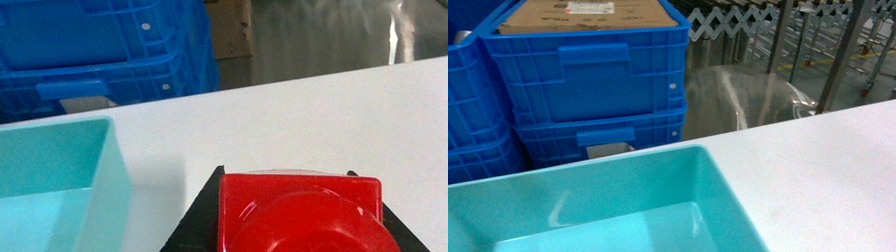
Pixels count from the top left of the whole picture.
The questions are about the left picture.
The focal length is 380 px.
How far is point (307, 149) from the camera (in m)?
0.46
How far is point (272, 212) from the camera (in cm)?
6.6
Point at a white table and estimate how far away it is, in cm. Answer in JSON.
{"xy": [413, 134], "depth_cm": 46.4}
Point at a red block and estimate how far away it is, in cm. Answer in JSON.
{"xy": [305, 247], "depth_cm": 6.1}
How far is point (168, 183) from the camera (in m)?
0.43
